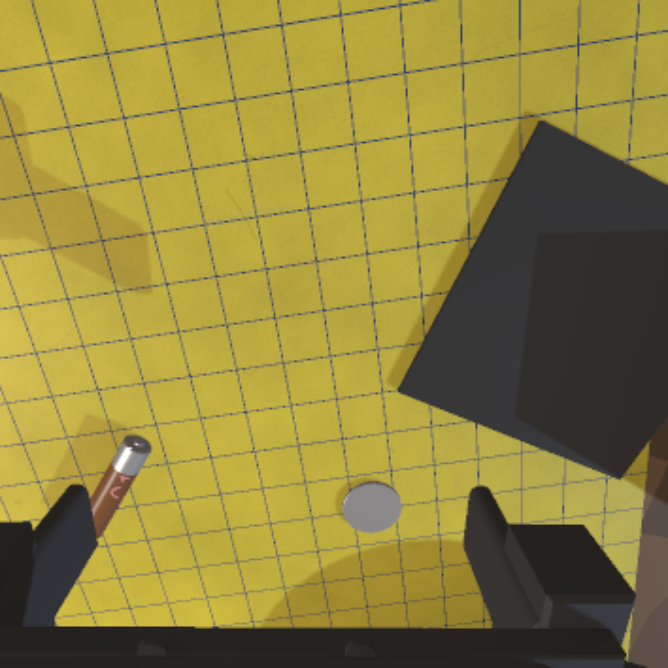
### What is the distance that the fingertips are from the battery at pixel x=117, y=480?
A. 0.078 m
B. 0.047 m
A.

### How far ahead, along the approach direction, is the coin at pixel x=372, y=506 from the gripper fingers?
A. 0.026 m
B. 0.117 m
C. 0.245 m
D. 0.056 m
D.

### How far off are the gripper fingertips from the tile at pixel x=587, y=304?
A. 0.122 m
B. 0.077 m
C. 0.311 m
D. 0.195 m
A.

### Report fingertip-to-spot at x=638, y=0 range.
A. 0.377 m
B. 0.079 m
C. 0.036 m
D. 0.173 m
D.

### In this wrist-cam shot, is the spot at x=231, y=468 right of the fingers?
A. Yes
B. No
B.

